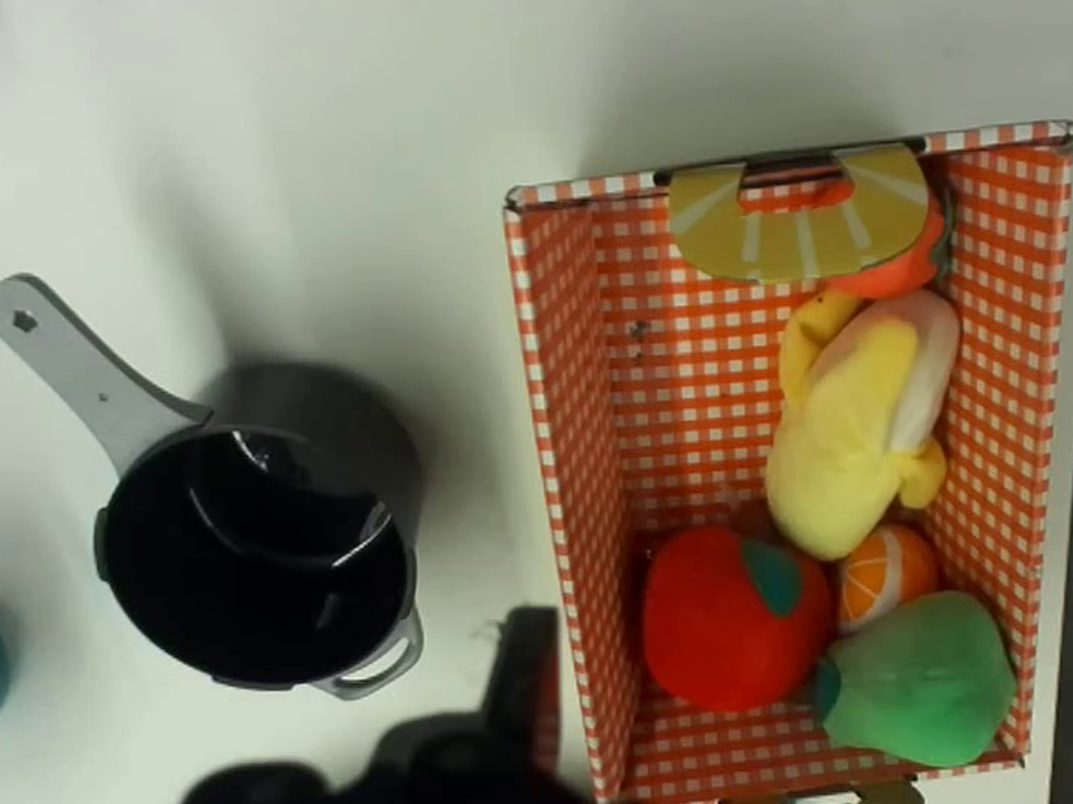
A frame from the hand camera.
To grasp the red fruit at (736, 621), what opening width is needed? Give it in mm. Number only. 82
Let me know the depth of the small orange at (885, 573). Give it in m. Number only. 0.469
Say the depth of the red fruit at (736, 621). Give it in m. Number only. 0.438
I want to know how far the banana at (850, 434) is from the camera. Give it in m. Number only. 0.415
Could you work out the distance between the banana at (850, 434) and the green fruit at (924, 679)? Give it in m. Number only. 0.098
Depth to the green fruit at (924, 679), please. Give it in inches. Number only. 16.5
